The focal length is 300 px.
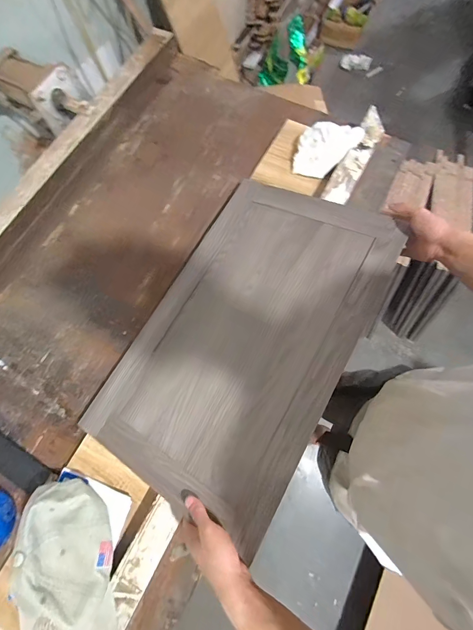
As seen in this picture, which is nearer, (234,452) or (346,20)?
(234,452)

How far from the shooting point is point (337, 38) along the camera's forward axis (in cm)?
192.1

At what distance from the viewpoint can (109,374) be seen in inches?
25.12

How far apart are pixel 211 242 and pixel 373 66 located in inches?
83.60

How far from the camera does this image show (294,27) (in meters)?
1.43

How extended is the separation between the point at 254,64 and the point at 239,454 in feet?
6.70

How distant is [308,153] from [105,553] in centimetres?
89.8

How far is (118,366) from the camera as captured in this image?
2.101 feet

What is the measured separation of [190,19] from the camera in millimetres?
1282

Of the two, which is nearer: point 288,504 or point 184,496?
point 184,496

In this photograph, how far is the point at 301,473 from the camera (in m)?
1.29

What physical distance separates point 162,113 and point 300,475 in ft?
4.61

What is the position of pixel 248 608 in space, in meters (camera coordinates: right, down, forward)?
(0.013, 0.350, 0.367)

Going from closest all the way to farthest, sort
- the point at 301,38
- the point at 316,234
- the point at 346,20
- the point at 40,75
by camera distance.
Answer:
the point at 316,234
the point at 40,75
the point at 301,38
the point at 346,20

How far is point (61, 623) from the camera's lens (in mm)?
431

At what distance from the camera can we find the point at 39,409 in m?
0.63

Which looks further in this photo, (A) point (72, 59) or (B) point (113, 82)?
(A) point (72, 59)

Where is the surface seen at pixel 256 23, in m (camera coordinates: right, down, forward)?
(0.104, -1.555, 1.613)

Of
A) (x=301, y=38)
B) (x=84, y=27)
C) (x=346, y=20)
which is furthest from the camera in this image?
(x=346, y=20)

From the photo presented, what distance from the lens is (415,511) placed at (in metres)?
0.30

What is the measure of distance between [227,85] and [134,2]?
25.86 inches

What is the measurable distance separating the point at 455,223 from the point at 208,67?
35.04 inches

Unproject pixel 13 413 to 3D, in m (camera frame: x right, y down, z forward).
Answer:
(-0.466, 0.205, 0.624)
